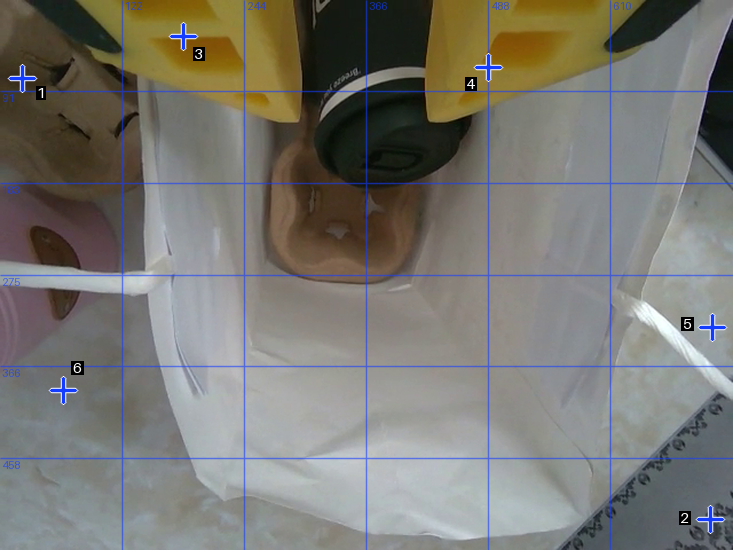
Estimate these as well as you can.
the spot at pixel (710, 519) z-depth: 477 millimetres
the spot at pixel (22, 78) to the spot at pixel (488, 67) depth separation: 195 millimetres
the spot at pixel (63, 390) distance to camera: 382 millimetres
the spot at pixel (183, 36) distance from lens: 60 millimetres
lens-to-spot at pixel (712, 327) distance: 450 millimetres
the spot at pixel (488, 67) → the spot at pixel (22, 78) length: 307 millimetres
